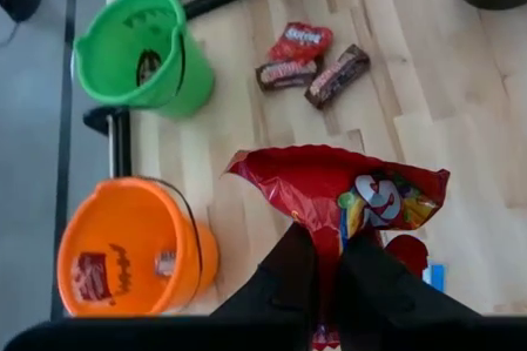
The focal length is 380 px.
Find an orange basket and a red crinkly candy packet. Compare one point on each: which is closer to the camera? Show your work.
Orange basket: pixel (139, 252), depth ≈ 51.4 cm
Red crinkly candy packet: pixel (345, 191), depth ≈ 9.1 cm
Comparison: 9.1 < 51.4
Closer to the camera: red crinkly candy packet
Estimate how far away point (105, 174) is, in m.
1.721
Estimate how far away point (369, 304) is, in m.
0.066
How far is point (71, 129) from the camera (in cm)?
186.8
